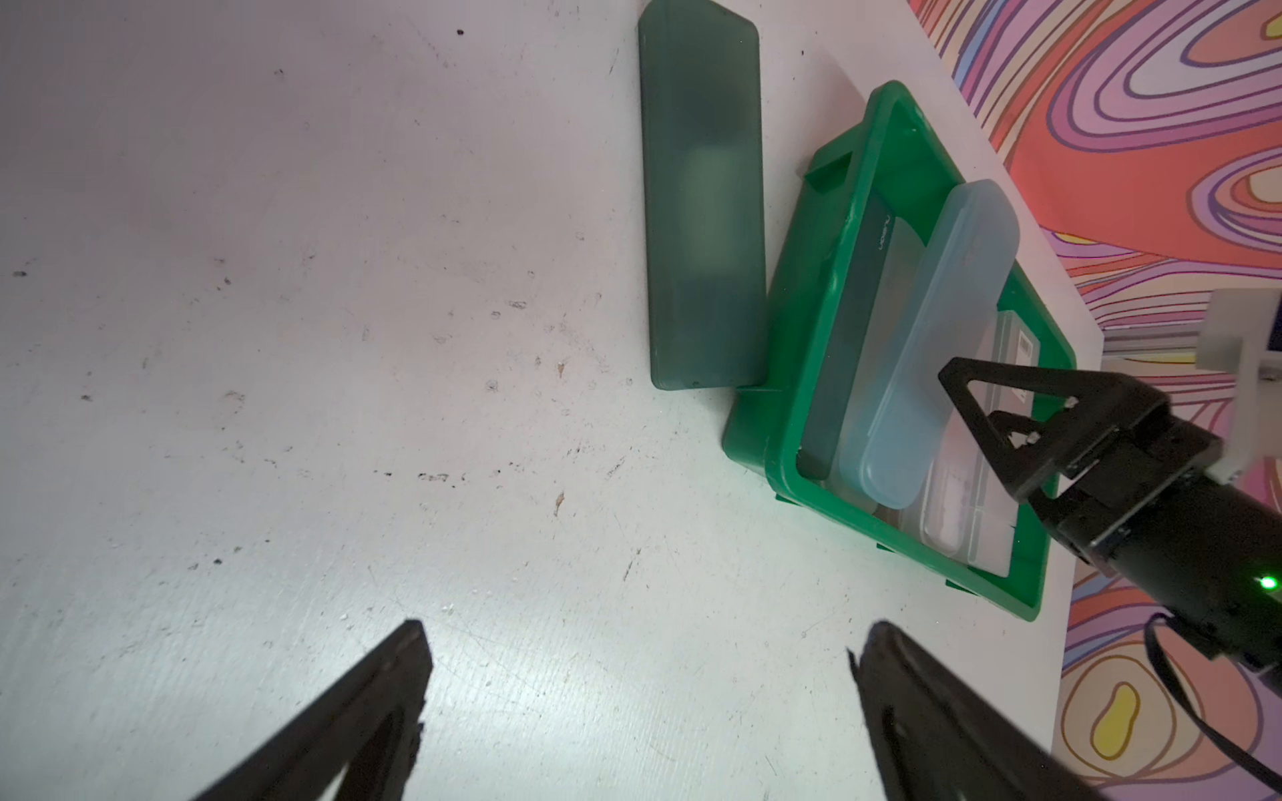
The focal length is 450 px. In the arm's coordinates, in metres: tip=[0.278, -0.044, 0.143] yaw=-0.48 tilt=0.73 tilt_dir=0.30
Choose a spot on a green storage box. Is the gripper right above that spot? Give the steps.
Green storage box: pixel (901, 140)
Spot straight below the gripper: (490, 517)
Error right in the image ≈ 0.249 m
Error up in the image ≈ 0.211 m
Image right, in the arm's axes = (cos(yaw), sin(yaw)) = (cos(-0.48), sin(-0.48)) = (0.887, -0.462)
Image up, in the arm's axes = (-sin(yaw), cos(yaw)) = (0.462, 0.887)
Move = error right · image right + error up · image up = 0.249 · (0.887, -0.462) + 0.211 · (0.462, 0.887) = (0.318, 0.072) m
Target = tip + move = (0.278, -0.044) + (0.318, 0.072) = (0.596, 0.028) m
Length of the move = √(0.318² + 0.072²) = 0.326 m
Lined up (within 0.02 m)? 0.326 ≥ 0.02, so no
